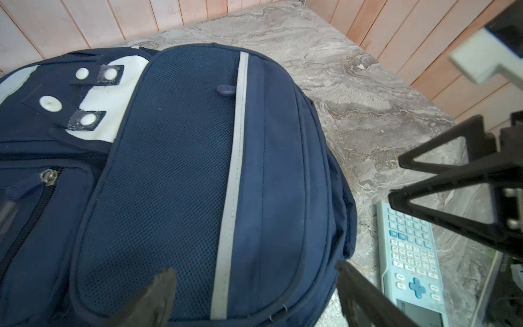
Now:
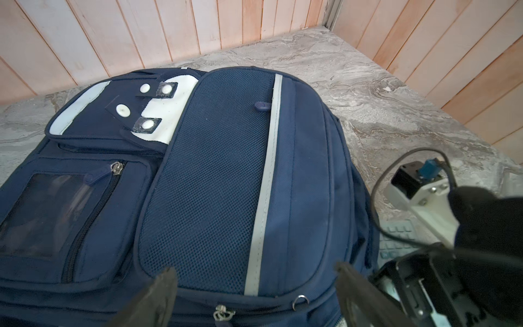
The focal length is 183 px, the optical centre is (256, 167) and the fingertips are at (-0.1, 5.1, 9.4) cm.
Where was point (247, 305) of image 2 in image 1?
out of view
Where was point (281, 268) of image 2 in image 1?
[253, 281]
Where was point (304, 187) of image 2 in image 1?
[277, 182]
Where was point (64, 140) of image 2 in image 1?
out of view
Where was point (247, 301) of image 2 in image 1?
[216, 324]
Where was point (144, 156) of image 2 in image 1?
[86, 159]
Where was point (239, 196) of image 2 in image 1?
[202, 199]
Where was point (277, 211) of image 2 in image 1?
[246, 213]
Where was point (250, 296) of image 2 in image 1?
[217, 320]
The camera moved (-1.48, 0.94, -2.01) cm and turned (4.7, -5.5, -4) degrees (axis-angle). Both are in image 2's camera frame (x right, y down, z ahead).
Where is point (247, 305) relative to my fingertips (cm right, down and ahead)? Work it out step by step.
Same point in image 1: out of view, so can't triangulate
Estimated depth ≈ 12.8 cm
Right of the camera ≈ -0.7 cm
Down from the camera ≈ 9.0 cm
From the fingertips = (right, down, depth) − fingertips = (-0.7, 9.0, 12.8) − (-0.1, 5.1, 9.4) = (-0.6, 3.9, 3.4) cm
Between the fingers? no
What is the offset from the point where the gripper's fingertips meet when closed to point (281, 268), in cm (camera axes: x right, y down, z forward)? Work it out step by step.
Same point in image 1: (253, 281)
Lens distortion: small
Corrected for the turn = (253, 281) rotated by (-4.7, 5.5, 4) degrees = (262, 303)
Shift in y = 303 − 268 = 35 px
Pixels from centre = 303 − 167 = 136 px
Depth = (focal length × move down − pixels from centre × move ahead) ÷ shift = (183 × 0.94 − 136 × (-2.01)) ÷ 35 = (172.02 − (-273.36)) ÷ 35 = 445.38 ÷ 35 = 12.7 cm
Right of the camera ≈ 1.7 cm
Down from the camera ≈ 6.5 cm
From the fingertips = (right, down, depth) − fingertips = (1.7, 6.5, 12.7) − (-0.1, 5.1, 9.4) = (1.8, 1.4, 3.3) cm
Between the fingers? no
